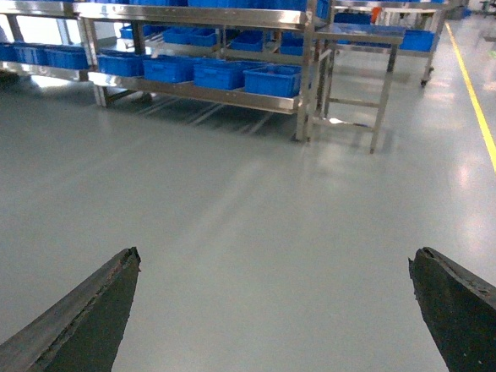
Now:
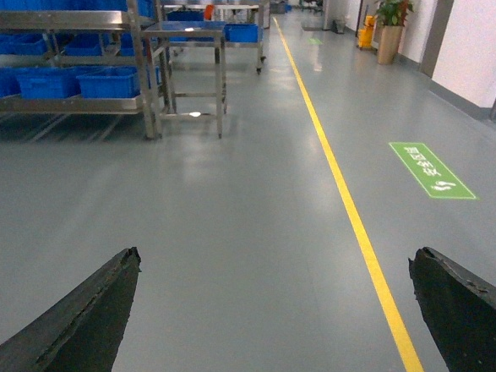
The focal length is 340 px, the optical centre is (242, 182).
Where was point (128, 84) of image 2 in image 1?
[289, 83]
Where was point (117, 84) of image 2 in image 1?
[279, 83]
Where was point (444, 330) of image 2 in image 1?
on the gripper
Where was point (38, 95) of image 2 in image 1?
[207, 84]
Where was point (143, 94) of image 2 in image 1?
[301, 95]
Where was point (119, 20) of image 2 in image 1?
[296, 20]
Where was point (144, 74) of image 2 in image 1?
[307, 76]
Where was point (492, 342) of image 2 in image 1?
on the gripper
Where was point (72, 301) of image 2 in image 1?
on the gripper
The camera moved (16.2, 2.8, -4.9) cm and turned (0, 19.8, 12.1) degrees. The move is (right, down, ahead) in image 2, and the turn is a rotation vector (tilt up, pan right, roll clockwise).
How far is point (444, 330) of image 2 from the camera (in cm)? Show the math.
In image 1: it moves with the camera, so can't triangulate
Depth by eye ≈ 8.5 cm
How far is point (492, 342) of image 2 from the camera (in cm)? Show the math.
In image 1: it moves with the camera, so can't triangulate
Depth by eye ≈ 7.2 cm
